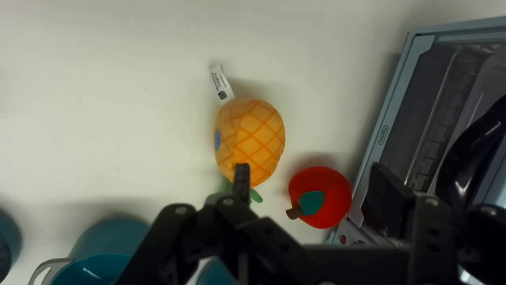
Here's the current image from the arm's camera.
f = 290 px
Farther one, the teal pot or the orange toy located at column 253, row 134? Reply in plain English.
The teal pot, by depth.
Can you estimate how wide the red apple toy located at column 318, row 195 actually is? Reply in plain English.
Somewhere near 7.4 centimeters.
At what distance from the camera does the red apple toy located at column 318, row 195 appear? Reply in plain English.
Somewhere near 32.8 centimeters.
